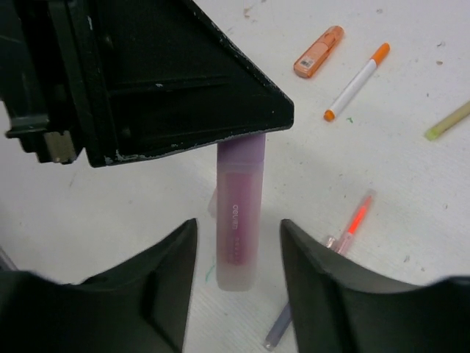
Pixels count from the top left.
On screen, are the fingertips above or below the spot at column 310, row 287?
The fingertips appear above the spot at column 310, row 287 in the camera image.

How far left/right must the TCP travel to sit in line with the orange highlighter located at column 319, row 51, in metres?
0.098 m right, roughly.

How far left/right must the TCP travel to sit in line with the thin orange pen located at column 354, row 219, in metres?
0.114 m right, roughly.

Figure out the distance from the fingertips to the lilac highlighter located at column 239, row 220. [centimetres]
Something like 0.3 cm.

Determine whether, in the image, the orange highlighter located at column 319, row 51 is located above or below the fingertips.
In the image, the orange highlighter located at column 319, row 51 is above the fingertips.

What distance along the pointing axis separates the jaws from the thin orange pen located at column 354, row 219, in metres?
Approximately 0.072 m.

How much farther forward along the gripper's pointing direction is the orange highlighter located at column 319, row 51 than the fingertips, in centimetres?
27.1 cm from the fingertips.

